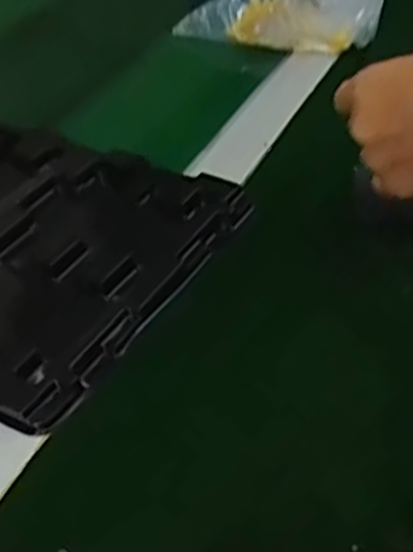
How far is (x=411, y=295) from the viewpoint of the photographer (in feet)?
1.38

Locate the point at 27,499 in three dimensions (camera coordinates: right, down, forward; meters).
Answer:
(-0.083, 0.104, 0.344)

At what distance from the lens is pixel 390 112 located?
0.40 m

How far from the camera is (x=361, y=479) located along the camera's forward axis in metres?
0.33

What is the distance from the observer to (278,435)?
1.149 ft

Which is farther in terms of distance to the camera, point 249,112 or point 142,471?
point 249,112

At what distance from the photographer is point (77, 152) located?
561 millimetres

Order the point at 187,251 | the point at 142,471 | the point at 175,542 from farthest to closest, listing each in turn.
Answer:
the point at 187,251
the point at 142,471
the point at 175,542

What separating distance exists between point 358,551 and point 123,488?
4.36 inches

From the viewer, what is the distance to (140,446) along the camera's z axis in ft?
1.18

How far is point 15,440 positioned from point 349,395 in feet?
0.55

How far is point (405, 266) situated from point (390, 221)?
53 mm

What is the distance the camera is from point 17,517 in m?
0.34

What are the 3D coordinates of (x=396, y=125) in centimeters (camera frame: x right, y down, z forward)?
(10.3, -8.1, 40.2)

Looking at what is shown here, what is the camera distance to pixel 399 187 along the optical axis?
16.52 inches

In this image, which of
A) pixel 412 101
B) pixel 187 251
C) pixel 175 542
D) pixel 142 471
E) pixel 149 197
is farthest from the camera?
pixel 149 197

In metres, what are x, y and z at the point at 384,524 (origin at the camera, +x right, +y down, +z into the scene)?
(0.079, 0.110, 0.317)

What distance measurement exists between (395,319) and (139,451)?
16.1 centimetres

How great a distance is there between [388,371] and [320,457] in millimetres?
61

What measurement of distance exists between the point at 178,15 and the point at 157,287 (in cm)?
41.9

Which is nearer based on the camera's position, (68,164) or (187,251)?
(187,251)

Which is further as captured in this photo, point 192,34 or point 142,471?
point 192,34

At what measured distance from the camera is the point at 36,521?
33.3cm
